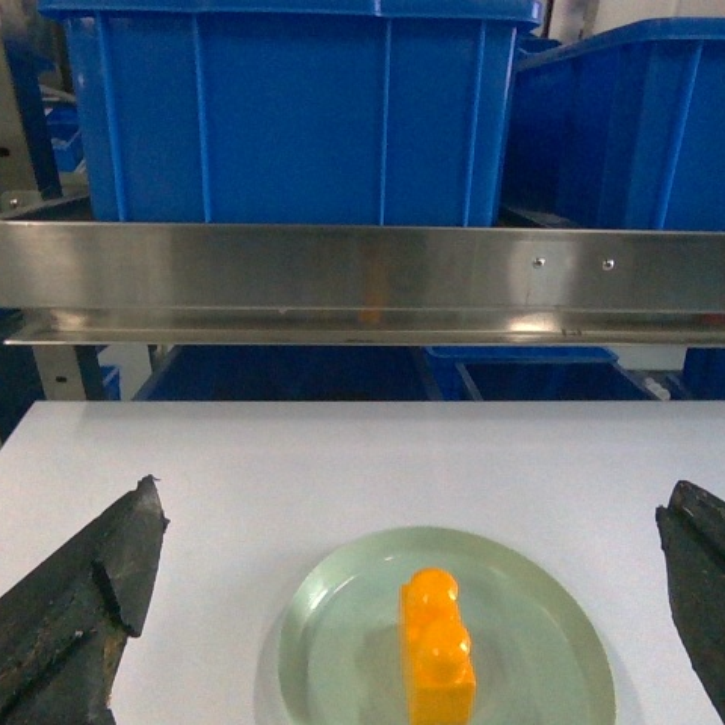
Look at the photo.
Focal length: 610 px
Along the approach direction, how far must the gripper still advance to reach the green plate at (342, 606)?
=> It's 17.5 cm.
Before approaching the green plate at (342, 606), how far must I move horizontally and vertically to be lined up?
=> Go 1.5 cm left and 24.4 cm down.
